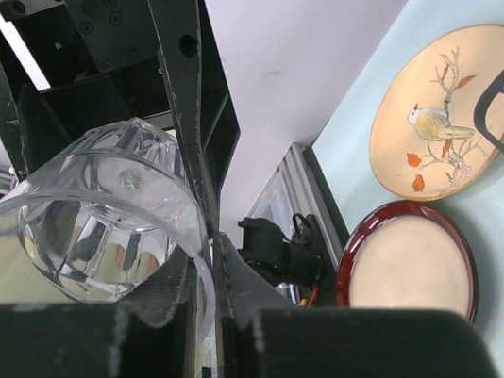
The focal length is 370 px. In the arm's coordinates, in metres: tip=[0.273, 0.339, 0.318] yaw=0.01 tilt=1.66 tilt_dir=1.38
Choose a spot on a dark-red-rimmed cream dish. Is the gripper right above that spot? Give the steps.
Dark-red-rimmed cream dish: at (406, 258)
Spot straight below the gripper: right of the picture
Offset right in the picture ~ -0.108 m
Offset up in the picture ~ 0.177 m
Picture right, in the arm's axes = (cos(yaw), sin(yaw)) = (cos(0.01), sin(0.01)) = (1.000, 0.010)
Picture up, in the arm's axes = (-sin(yaw), cos(yaw)) = (-0.010, 1.000)
Move = offset right * picture right + offset up * picture up = -0.108 * (1.000, 0.010) + 0.177 * (-0.010, 1.000) = (-0.110, 0.176) m
Target = tip + move = (0.273, 0.339) + (-0.110, 0.176) = (0.163, 0.515) m
Length of the move = sqrt((-0.110)**2 + 0.176**2) = 0.208 m
Lined up (within 0.02 m)? 0.208 >= 0.02, so no
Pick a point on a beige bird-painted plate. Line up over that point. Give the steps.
Beige bird-painted plate: at (428, 152)
Spot straight below the gripper: right of the picture
Offset right in the picture ~ -0.012 m
Offset up in the picture ~ 0.262 m
Picture right, in the arm's axes = (cos(yaw), sin(yaw)) = (cos(0.01), sin(0.01)) = (1.000, 0.010)
Picture up, in the arm's axes = (-sin(yaw), cos(yaw)) = (-0.010, 1.000)
Move = offset right * picture right + offset up * picture up = -0.012 * (1.000, 0.010) + 0.262 * (-0.010, 1.000) = (-0.015, 0.262) m
Target = tip + move = (0.273, 0.339) + (-0.015, 0.262) = (0.258, 0.601) m
Length of the move = sqrt((-0.015)**2 + 0.262**2) = 0.262 m
Lined up before the move (within 0.02 m)? 0.262 >= 0.02, so no
